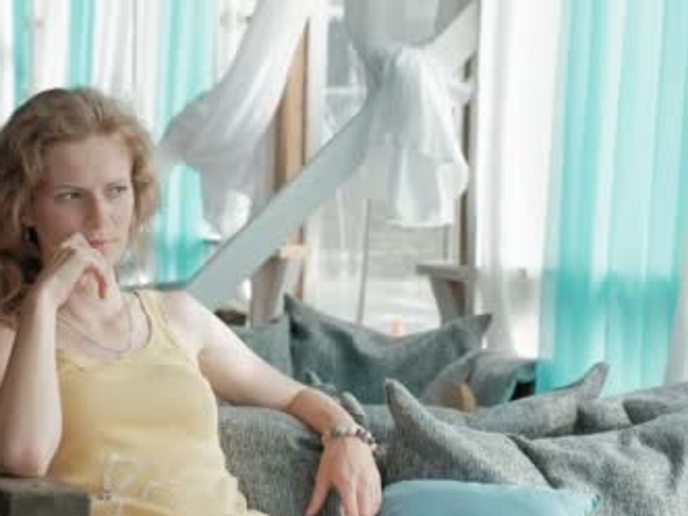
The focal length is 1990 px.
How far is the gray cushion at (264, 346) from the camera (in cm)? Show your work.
Endpoints: (232, 328), (289, 328)
True size ≈ 13.9 cm
Size in the image = 289 - 232 = 57 px
Distance = focal length × true size / size in the image = 1990 × 13.9 / 57 = 485.3 cm
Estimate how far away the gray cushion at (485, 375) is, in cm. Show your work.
Endpoints: (419, 394), (532, 381)
True size ≈ 24.2 cm
Size in the image = √((532 - 419)² + (394 - 381)²) = 114 px
Distance = focal length × true size / size in the image = 1990 × 24.2 / 114 = 422.4 cm
